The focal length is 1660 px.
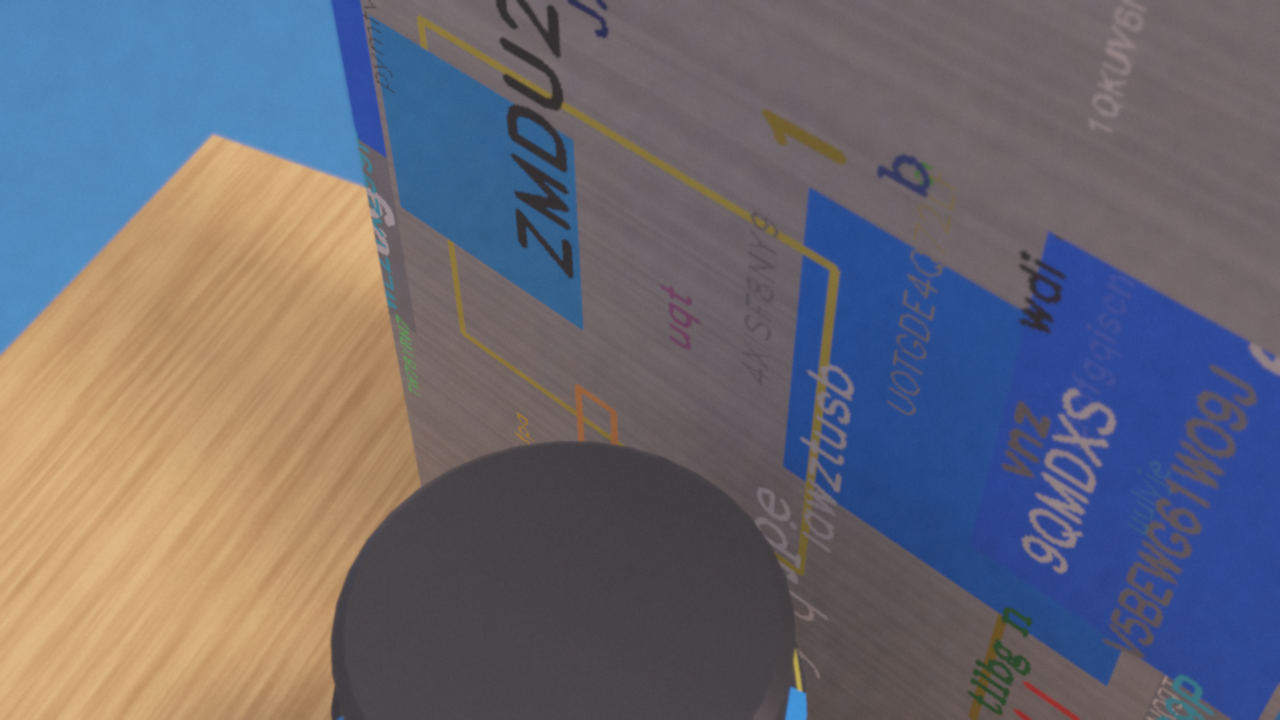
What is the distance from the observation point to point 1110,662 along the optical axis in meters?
0.23

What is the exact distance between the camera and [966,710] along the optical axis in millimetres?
269

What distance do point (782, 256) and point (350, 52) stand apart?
0.09 metres

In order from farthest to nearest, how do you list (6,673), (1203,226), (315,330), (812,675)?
(315,330) > (6,673) > (812,675) > (1203,226)

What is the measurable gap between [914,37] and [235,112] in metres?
1.73

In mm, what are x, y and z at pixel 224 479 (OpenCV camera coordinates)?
(-103, 30, 413)

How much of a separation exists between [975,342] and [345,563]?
22.2 centimetres

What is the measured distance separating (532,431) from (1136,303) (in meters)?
0.15

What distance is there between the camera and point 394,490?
0.41 m

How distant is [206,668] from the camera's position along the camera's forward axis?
37.9 cm

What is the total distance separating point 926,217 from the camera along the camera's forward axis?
0.671 feet

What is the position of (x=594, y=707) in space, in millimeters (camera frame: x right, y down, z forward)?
(-6, 43, 207)

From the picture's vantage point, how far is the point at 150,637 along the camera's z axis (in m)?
0.38

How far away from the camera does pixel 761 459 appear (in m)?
0.27

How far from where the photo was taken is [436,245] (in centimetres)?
30.1

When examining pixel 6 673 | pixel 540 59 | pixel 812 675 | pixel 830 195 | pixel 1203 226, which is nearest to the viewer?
pixel 1203 226

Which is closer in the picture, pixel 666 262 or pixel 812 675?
pixel 666 262

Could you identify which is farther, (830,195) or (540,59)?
(540,59)

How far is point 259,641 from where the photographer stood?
38.3cm

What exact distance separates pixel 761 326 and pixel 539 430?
84 mm

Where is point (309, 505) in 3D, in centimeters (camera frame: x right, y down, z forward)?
(-8.1, 3.6, 40.8)

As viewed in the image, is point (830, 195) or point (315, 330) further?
point (315, 330)

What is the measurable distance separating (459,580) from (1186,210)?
103 millimetres
